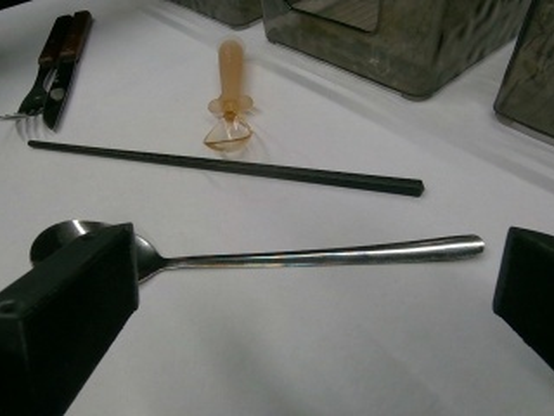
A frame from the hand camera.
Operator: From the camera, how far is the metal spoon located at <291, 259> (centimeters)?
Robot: Roughly 16.0 cm.
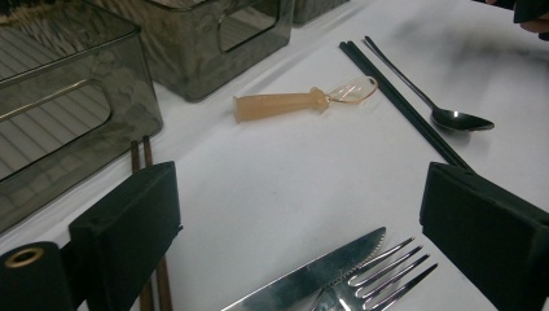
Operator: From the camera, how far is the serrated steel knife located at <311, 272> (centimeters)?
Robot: Roughly 14.9 cm.
